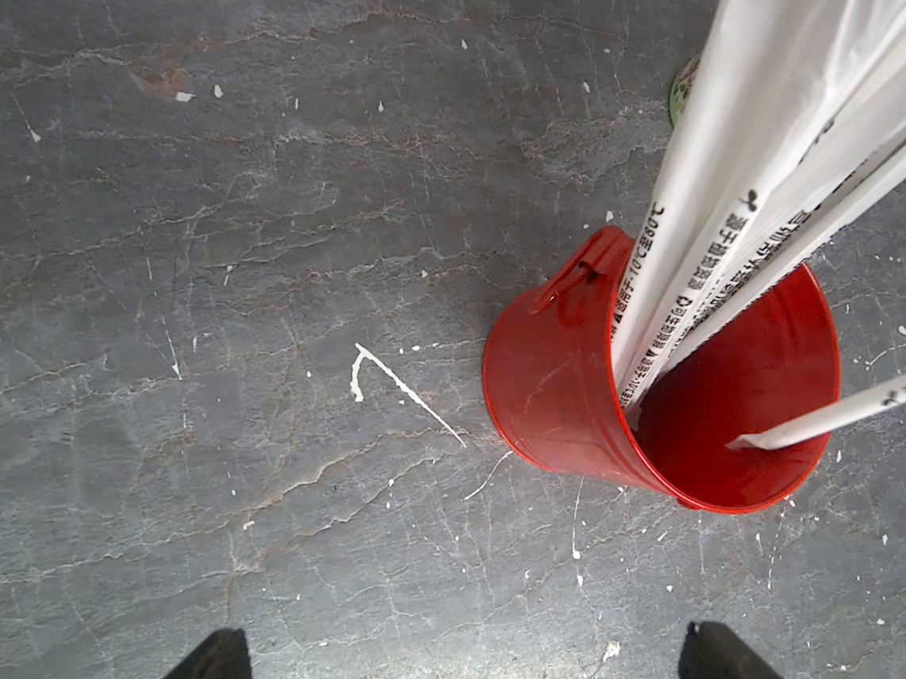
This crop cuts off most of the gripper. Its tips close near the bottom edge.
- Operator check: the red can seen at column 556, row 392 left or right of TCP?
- The answer is right.
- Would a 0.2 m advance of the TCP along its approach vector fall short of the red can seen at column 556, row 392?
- No
